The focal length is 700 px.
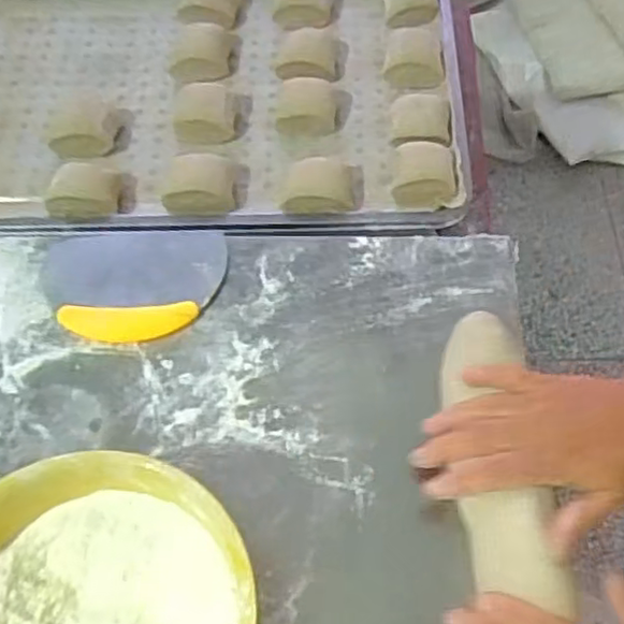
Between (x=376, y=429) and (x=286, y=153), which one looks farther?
(x=286, y=153)

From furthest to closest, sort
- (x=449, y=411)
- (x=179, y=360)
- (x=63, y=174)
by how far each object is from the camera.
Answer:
(x=63, y=174) > (x=179, y=360) > (x=449, y=411)

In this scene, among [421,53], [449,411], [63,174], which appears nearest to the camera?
[449,411]

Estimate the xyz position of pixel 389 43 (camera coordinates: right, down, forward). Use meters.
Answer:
(0.092, -0.312, 0.829)

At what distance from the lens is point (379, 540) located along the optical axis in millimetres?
505

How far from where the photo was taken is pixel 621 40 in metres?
1.66

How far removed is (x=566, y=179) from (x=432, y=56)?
0.93 m

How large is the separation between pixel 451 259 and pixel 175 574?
0.35 metres

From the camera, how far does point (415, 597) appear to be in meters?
0.49

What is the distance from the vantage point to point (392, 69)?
797mm

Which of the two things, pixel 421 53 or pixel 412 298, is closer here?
pixel 412 298

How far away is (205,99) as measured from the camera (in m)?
0.80

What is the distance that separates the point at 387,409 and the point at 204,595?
19.2 cm

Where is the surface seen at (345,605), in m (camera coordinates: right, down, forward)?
(0.024, 0.206, 0.488)

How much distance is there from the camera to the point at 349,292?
24.35 inches

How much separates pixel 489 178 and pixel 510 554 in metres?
1.29

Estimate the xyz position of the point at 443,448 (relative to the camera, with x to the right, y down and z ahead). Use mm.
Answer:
(97, 100, 507)

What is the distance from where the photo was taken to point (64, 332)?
61.8 cm

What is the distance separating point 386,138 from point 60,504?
491 millimetres

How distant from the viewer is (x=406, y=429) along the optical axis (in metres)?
0.54

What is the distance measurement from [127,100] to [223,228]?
23.8cm

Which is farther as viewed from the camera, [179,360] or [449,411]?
[179,360]

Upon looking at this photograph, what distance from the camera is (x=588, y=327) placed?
142.8cm
